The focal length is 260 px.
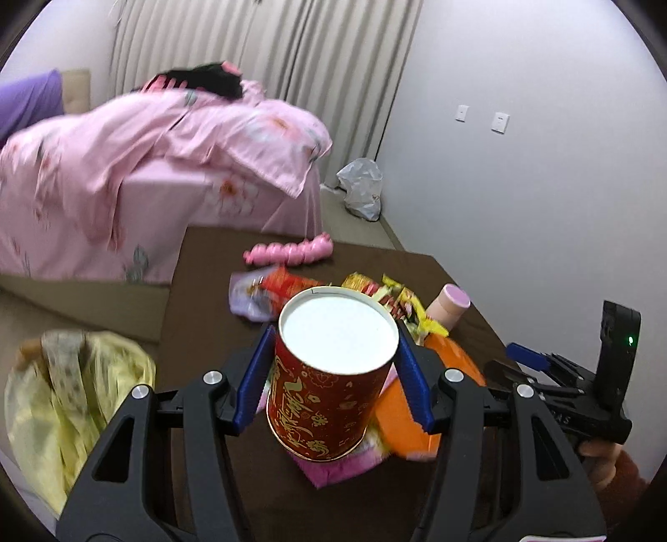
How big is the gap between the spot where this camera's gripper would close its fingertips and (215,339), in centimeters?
16.3

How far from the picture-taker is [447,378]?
0.236 feet

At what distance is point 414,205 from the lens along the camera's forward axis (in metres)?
1.484

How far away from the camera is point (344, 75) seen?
1682 millimetres

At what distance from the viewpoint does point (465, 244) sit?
1.022 m

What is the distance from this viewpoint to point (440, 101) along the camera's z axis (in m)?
1.189

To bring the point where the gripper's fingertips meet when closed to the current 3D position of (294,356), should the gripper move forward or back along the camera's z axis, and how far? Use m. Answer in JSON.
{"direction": "back", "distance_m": 0.042}

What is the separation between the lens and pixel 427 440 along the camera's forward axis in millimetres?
153

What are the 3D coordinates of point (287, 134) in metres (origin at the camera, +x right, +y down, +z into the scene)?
(-0.076, -0.230, 0.404)

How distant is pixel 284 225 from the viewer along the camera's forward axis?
0.481 m

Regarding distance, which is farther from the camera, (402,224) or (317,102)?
(317,102)

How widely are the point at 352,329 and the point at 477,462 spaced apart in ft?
0.233

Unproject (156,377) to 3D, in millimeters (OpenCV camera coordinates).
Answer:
(-159, 102, 177)

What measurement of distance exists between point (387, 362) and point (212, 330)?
0.213m

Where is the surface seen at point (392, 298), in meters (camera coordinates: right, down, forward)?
(0.071, 0.037, 0.285)

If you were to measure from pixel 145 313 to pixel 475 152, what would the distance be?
4.559 feet

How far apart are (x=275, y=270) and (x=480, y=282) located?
91.4cm

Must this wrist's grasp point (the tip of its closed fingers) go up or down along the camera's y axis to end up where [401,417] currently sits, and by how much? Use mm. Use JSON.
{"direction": "down", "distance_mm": 94}

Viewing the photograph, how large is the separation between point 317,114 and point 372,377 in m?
2.209

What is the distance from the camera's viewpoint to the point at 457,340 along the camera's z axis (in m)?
0.363

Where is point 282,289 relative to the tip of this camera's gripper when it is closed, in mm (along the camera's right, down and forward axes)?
(-52, -9, 148)

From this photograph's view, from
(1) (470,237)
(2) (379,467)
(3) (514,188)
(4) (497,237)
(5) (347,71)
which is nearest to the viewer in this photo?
(2) (379,467)

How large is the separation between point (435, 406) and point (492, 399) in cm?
2.2

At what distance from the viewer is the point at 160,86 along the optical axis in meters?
0.461

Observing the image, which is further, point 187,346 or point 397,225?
point 397,225

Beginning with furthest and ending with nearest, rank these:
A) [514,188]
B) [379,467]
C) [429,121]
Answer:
1. [429,121]
2. [514,188]
3. [379,467]

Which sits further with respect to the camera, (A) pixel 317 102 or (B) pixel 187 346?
(A) pixel 317 102
